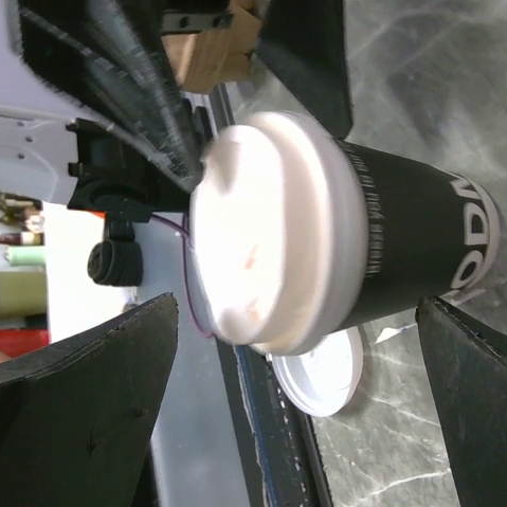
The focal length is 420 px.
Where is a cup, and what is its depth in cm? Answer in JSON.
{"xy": [323, 234], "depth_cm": 12.1}
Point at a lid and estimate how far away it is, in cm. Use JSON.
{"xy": [319, 380], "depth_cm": 31.0}
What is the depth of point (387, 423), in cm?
26.0
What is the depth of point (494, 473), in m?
0.088
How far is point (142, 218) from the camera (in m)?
0.445
